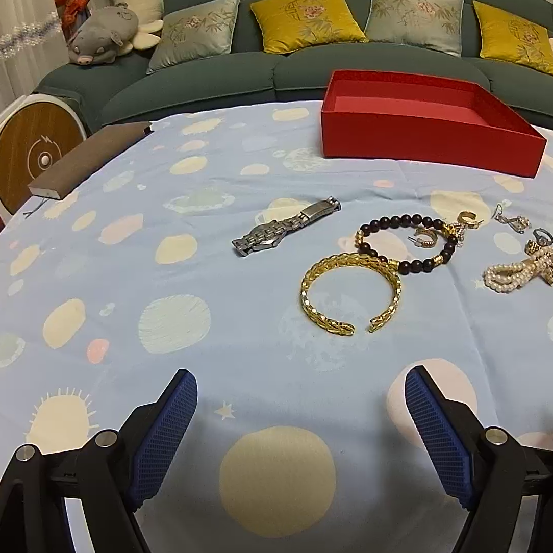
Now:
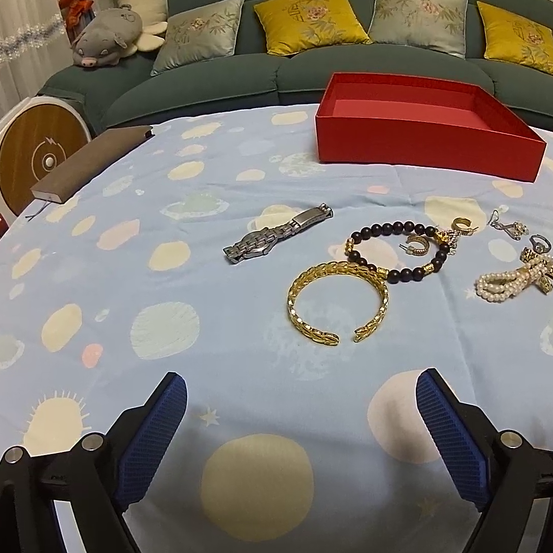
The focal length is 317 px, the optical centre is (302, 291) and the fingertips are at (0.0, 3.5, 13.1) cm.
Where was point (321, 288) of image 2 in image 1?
[334, 279]
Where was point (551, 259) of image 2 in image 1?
out of view
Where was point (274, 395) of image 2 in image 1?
[291, 387]
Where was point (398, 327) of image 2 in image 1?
[411, 317]
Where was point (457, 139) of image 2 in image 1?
[459, 135]
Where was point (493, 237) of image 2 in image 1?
[497, 230]
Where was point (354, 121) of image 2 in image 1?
[358, 116]
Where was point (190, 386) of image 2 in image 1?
[198, 383]
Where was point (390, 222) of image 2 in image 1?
[398, 215]
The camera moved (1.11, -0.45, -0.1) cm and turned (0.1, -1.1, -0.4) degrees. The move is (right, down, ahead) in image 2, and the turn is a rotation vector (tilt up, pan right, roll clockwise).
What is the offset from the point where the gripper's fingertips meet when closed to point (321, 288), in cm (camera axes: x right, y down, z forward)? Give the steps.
In image 1: (334, 279)
Lens distortion: small
Corrected for the turn = (334, 279) rotated by (-0.1, 1.1, 0.4) degrees = (340, 280)
Shift in x = 340 - 321 = 19 px
Pixels from centre = 340 - 302 = 38 px
Depth = (focal length * move right - pixels from centre * move ahead) / shift = (317 * 1.11 - 38 * (-0.1)) / 19 = (351.87 - (-3.8)) / 19 = 355.67 / 19 = 18.7 cm
Right of the camera = (x - centre x) * depth / focal length = (321 - 302) * 18.7 / 317 = 1.1 cm
Down from the camera = (y - centre y) * depth / focal length = (288 - 291) * 18.7 / 317 = -0.2 cm
Offset = (right, down, depth) - fingertips = (1.1, -0.2, 18.7) - (0.0, 3.5, 13.1) = (1.1, -3.7, 5.6) cm
Between the fingers? no
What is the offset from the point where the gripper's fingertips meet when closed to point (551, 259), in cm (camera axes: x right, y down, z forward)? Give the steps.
In image 1: out of view, so can't triangulate
Depth: about 17.2 cm
Right of the camera: about 17.7 cm
Down from the camera: about -2.3 cm
Offset = (right, down, depth) - fingertips = (17.7, -2.3, 17.2) - (0.0, 3.5, 13.1) = (17.7, -5.8, 4.1) cm
Between the fingers? no
